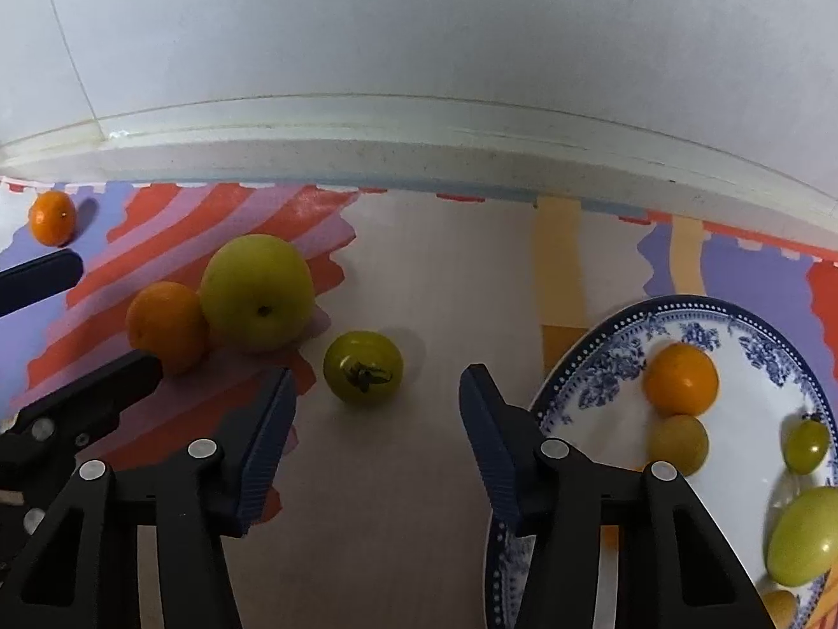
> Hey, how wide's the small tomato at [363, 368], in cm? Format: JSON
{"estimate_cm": 3.0}
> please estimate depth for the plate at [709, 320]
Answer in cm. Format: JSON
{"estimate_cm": 14.4}
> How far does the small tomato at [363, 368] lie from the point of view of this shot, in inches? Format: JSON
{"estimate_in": 5.3}
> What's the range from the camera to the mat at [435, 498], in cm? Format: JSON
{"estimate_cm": 12.4}
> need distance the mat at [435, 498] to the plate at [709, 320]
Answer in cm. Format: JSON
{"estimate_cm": 15.8}
